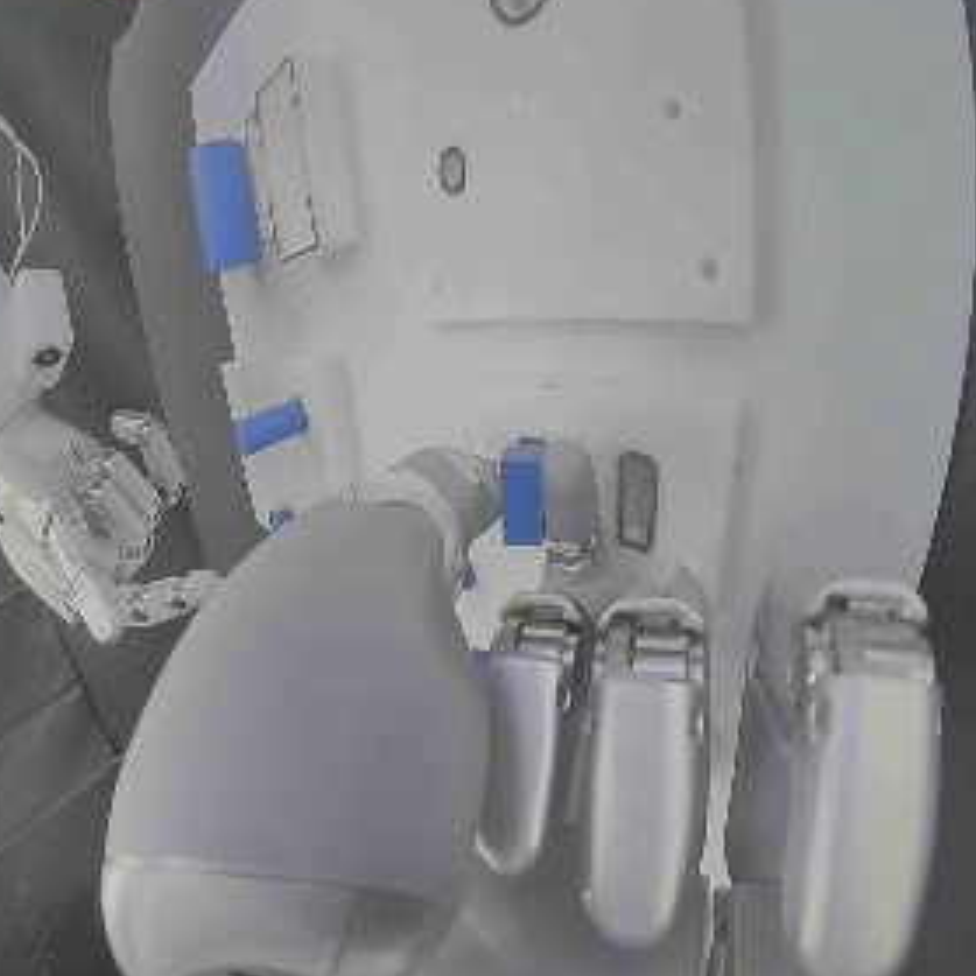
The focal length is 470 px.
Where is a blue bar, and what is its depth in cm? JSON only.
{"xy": [222, 180], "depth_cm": 21.0}
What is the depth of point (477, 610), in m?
0.204
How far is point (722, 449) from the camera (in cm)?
10.7
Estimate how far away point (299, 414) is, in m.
0.229
